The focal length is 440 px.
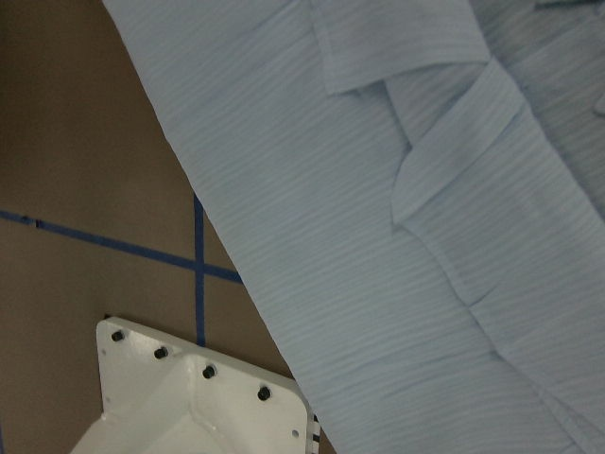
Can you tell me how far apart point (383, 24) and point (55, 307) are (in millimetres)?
467

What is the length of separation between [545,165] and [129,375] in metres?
0.42

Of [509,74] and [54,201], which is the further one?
[54,201]

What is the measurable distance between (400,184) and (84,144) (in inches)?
12.29

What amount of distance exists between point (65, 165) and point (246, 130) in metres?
0.23

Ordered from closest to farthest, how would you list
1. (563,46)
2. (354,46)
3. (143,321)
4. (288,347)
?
(563,46), (354,46), (288,347), (143,321)

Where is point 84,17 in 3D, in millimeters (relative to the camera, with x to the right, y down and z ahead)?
(-197, -187, 391)

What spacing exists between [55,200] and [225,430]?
0.30 m

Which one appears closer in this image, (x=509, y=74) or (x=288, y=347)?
(x=509, y=74)

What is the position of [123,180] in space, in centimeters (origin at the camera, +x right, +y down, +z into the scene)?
(-17.0, -4.3, 41.3)

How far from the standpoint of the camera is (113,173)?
1.368 feet

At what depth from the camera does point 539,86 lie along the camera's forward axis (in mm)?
251

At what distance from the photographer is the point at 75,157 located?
43.7cm

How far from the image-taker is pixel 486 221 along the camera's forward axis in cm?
27.2

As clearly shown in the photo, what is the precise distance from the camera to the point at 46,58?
425 mm

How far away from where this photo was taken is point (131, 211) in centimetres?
41.7

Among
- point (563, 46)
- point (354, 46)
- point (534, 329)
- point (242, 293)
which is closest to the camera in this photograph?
point (563, 46)

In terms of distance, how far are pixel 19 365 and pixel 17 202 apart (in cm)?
22.8

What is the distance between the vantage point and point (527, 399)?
11.02 inches

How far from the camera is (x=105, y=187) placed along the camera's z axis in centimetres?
42.7

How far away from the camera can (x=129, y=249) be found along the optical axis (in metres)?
0.43

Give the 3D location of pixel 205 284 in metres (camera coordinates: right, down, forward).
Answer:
(-0.088, 0.053, 0.394)
